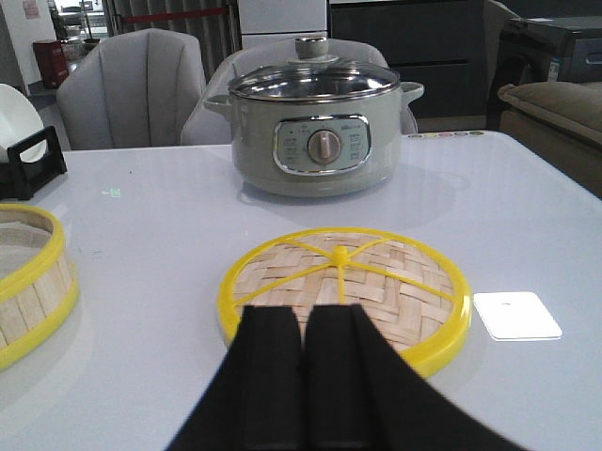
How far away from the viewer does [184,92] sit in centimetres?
141.8

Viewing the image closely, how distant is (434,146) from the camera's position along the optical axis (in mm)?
817

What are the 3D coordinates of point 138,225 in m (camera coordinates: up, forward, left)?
(-0.015, 0.590, 0.202)

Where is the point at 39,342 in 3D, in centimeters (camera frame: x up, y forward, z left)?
(-10.8, 39.3, 21.7)

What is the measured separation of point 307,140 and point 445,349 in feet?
1.00

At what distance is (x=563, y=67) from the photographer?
1669 mm

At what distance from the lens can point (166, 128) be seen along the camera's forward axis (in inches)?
60.14

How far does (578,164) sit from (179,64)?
1.20 metres

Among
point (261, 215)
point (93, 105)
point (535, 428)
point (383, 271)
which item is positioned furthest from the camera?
point (93, 105)

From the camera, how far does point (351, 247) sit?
0.45m

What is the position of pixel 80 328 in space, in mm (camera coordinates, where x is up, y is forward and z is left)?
(-100, 412, 192)

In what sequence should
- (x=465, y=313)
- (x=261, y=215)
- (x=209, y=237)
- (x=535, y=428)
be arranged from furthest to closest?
1. (x=261, y=215)
2. (x=209, y=237)
3. (x=465, y=313)
4. (x=535, y=428)

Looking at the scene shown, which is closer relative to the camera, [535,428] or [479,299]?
[535,428]

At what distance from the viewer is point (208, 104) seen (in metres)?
0.64

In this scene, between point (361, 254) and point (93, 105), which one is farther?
point (93, 105)

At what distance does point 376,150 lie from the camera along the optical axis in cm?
59.8

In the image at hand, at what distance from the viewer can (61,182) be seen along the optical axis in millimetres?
743

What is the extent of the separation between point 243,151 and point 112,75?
1.11m

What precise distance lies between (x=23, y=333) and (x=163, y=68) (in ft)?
4.14

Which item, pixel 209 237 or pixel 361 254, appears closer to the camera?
pixel 361 254

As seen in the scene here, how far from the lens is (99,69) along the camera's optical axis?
1508 mm

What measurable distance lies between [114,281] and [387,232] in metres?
0.29

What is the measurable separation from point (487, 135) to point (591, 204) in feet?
0.98
